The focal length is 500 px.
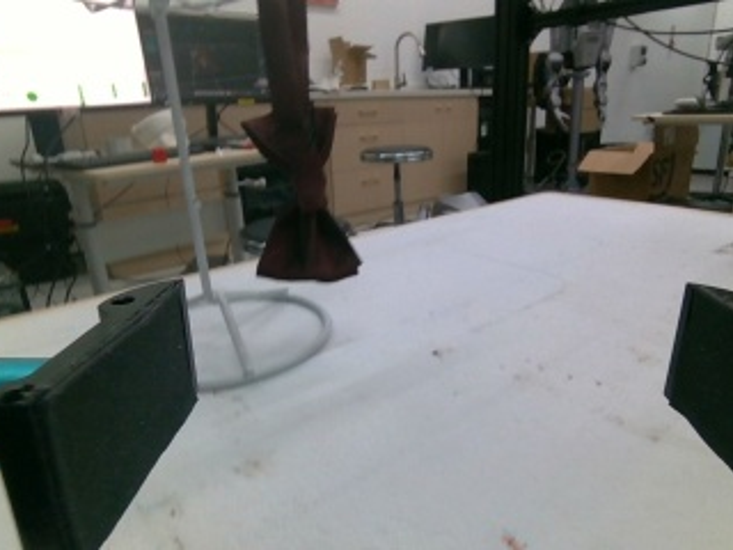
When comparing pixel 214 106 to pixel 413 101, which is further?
pixel 413 101

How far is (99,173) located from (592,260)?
126.0 centimetres

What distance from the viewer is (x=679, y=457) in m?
0.20

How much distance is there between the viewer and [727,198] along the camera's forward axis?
3.16 metres

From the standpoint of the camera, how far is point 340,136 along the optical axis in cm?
296.1

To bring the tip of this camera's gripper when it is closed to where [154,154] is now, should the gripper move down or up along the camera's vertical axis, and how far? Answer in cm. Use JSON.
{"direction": "up", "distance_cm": 34.8}

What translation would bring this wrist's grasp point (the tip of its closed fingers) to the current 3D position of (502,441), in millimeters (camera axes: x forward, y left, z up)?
(102, -46, -66)

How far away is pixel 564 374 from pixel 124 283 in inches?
93.14

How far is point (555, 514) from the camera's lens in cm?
17.5

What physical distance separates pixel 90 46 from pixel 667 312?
5.624 ft

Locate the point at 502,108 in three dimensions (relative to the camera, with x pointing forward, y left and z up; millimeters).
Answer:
(1475, -410, 499)

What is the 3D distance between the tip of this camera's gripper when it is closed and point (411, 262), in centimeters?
34.3

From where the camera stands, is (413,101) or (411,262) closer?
(411,262)

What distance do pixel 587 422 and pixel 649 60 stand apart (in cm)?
449.9

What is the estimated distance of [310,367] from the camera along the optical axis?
0.28 meters

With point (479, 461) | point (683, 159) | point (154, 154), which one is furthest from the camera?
point (683, 159)

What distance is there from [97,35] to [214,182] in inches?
25.10

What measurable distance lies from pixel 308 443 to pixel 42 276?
2684 mm

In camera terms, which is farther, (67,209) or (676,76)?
(676,76)

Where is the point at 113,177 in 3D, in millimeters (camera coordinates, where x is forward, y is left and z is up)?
(1290, 653, 252)

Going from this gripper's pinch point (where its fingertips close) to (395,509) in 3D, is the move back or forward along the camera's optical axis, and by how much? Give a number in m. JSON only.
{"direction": "forward", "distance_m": 0.069}

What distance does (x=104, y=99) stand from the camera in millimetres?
1563

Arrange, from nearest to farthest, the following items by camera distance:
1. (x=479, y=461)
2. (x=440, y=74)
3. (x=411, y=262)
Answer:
(x=479, y=461) < (x=411, y=262) < (x=440, y=74)

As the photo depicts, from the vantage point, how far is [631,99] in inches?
153.53

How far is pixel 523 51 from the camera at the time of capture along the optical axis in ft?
4.59

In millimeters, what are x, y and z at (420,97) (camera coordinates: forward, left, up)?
(3210, -352, 1156)

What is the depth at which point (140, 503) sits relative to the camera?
0.624 ft
